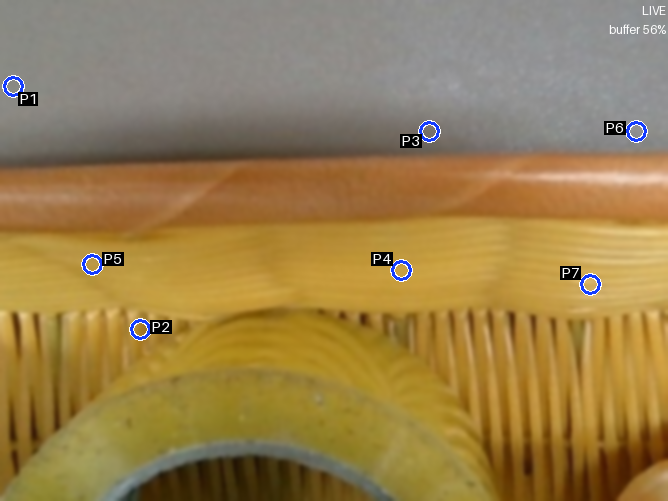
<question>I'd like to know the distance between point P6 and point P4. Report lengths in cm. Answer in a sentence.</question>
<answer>The distance separating point P6 and point P4 is roughly 7.7 cm.</answer>
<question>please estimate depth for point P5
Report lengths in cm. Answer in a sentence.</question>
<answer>The camera is separated from point P5 by 15.3 cm.</answer>
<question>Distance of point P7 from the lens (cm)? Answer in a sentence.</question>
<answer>The camera sees point P7 at a depth of 16.3 cm.</answer>
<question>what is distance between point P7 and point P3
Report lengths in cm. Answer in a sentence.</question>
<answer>Measured point to point, point P7 and point P3 are 5.8 cm apart.</answer>
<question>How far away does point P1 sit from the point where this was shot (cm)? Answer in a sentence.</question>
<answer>The distance from the camera to point P1 comes out to 20.3 cm.</answer>
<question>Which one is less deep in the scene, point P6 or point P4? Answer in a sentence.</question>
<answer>Between point P6 and point P4, the one that comes first in depth is point P4.</answer>
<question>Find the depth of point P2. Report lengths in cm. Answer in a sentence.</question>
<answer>Point P2 lies at roughly 19.8 cm from the camera.</answer>
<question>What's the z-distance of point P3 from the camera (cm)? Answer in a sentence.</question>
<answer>Relative to the camera, point P3 sits at a depth of 19.5 cm.</answer>
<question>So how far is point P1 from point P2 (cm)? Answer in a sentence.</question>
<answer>The 3D distance between point P1 and point P2 comes to 6.9 cm.</answer>
